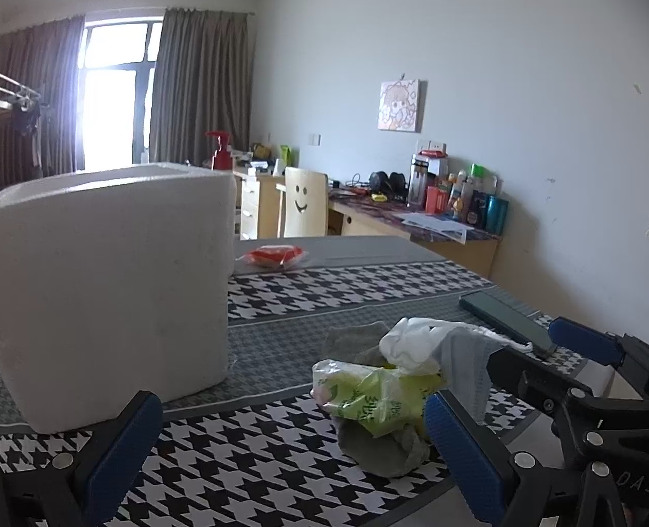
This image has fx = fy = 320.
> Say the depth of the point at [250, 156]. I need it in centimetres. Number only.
292.0
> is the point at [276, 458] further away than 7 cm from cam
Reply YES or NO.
YES
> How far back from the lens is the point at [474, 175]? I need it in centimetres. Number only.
120.8
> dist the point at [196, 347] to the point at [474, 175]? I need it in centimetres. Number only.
131.7
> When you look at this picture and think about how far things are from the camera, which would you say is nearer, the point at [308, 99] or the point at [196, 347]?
point at [196, 347]
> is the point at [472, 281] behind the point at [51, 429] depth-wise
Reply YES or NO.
YES
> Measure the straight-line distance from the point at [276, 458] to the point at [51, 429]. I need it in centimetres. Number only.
16.4
